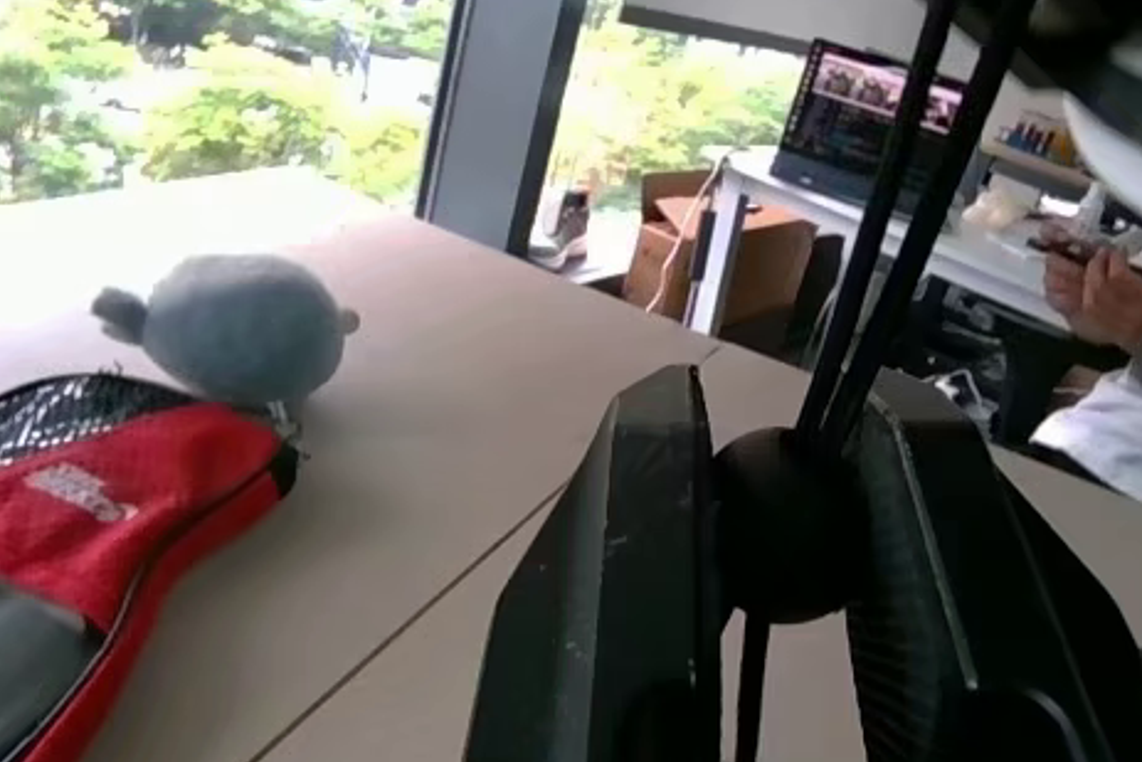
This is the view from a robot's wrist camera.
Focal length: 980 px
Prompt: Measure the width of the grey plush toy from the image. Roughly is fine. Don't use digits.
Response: eight centimetres

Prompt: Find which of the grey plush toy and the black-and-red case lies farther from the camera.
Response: the grey plush toy

